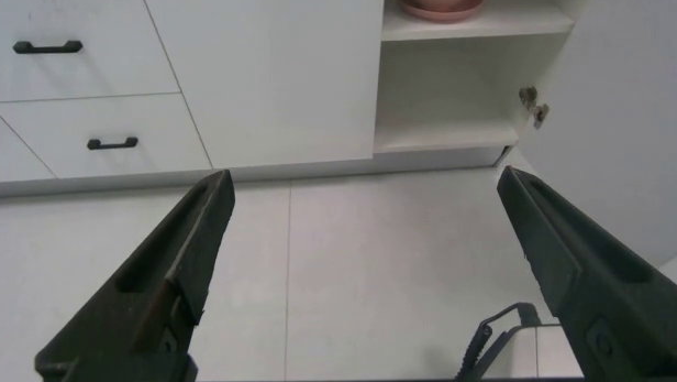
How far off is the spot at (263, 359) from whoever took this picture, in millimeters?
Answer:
Close to 688 millimeters.
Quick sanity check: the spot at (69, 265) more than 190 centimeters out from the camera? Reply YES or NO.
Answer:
NO
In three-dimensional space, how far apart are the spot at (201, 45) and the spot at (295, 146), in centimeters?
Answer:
approx 28.7 centimeters
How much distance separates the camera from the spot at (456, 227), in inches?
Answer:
Its depth is about 34.7 inches.
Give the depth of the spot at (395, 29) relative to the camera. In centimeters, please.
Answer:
67.6 centimeters, roughly.
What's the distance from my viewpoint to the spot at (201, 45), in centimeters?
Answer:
64.7 centimeters or so.
